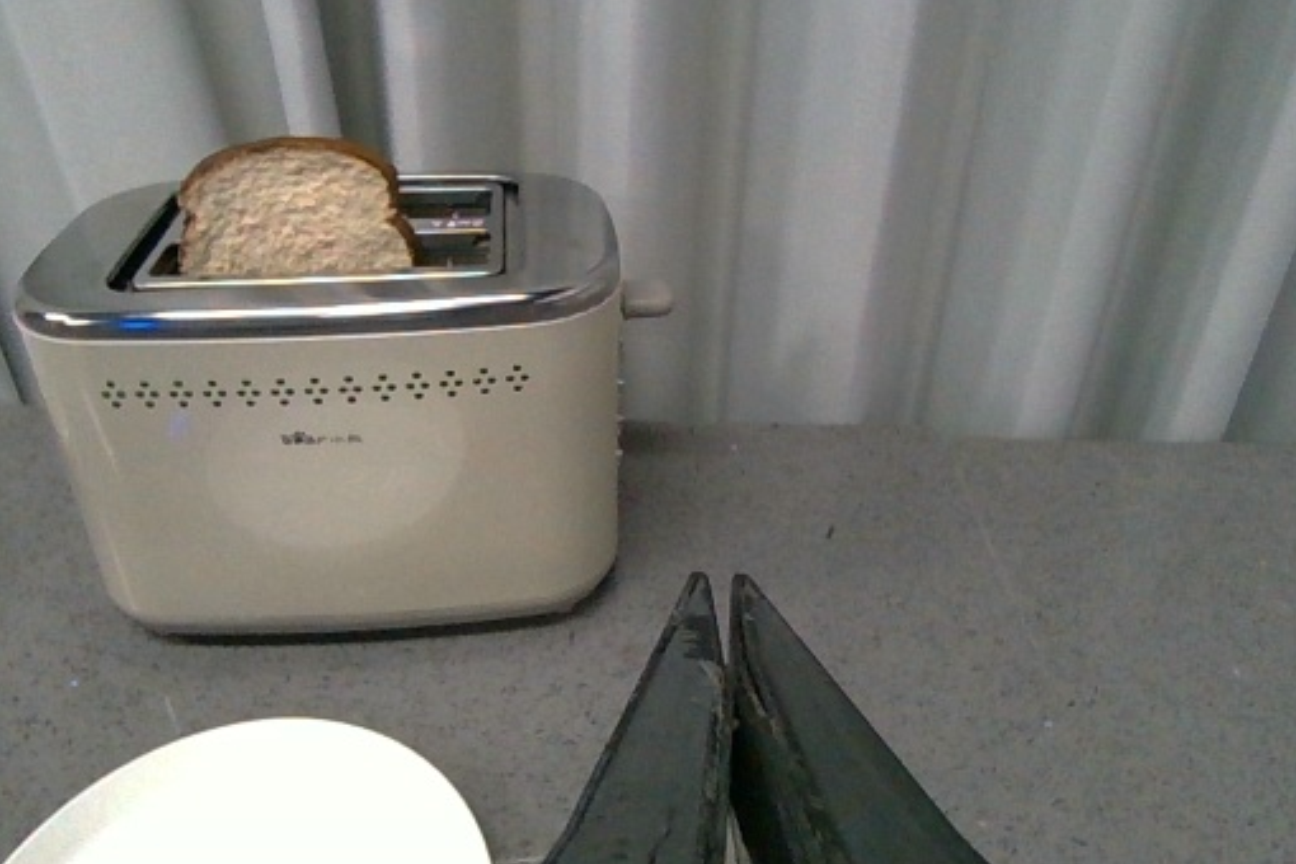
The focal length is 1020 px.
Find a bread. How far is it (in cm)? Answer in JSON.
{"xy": [288, 207], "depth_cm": 42.3}
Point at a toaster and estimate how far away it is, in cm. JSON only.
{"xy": [311, 451], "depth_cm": 42.3}
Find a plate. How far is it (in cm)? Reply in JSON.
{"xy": [288, 842], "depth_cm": 39.4}
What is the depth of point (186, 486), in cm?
42.9
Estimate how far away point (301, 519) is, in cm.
44.1
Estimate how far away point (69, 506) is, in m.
0.581
